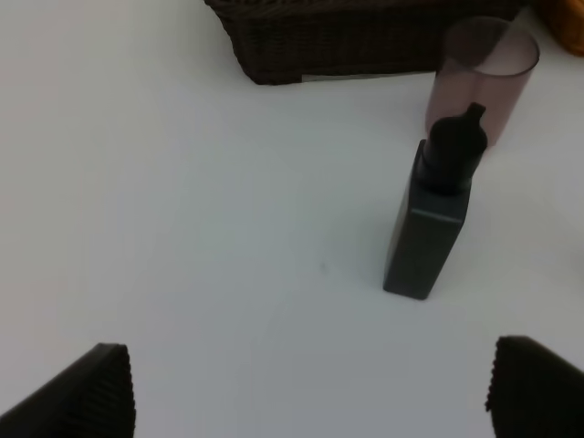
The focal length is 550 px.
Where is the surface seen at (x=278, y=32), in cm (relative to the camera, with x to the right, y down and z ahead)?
(-1.5, -15.6, 45.8)

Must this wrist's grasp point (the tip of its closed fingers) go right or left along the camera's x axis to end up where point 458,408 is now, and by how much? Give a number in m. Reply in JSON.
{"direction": "right", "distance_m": 0.100}

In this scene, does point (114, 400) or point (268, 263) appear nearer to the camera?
point (114, 400)

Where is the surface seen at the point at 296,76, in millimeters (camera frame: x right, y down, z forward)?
(-1, -134, 511)

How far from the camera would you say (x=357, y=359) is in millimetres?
376

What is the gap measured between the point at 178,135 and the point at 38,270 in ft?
0.52

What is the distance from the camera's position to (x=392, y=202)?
0.45 metres

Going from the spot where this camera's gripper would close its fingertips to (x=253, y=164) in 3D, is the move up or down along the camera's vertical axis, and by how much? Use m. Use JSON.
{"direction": "up", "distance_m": 0.078}

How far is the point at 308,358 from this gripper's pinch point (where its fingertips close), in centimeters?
25.9

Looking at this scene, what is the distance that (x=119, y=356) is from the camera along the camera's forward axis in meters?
0.11

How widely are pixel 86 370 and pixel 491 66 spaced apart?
42.5cm

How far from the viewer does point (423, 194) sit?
12.73 inches

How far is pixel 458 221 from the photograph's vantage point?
313 millimetres

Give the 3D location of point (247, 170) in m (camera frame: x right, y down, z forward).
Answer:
(-0.042, -0.043, 0.465)

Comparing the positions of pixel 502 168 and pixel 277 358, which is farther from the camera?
pixel 502 168

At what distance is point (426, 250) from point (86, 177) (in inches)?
11.01

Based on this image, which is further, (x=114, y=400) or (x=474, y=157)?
(x=474, y=157)

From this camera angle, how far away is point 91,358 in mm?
111

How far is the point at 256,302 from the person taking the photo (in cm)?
39.7

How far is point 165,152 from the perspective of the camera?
0.47 meters

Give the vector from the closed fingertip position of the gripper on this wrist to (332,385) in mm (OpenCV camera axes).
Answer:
(20, 78, 242)

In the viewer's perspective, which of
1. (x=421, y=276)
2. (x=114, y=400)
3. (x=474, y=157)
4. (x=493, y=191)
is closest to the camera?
(x=114, y=400)

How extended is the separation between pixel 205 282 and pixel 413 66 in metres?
0.28

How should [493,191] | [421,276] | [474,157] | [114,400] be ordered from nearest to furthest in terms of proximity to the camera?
1. [114,400]
2. [474,157]
3. [421,276]
4. [493,191]

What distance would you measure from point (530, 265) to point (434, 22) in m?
0.21

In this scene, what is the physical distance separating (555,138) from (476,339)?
217 mm

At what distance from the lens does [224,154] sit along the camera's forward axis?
0.47 meters
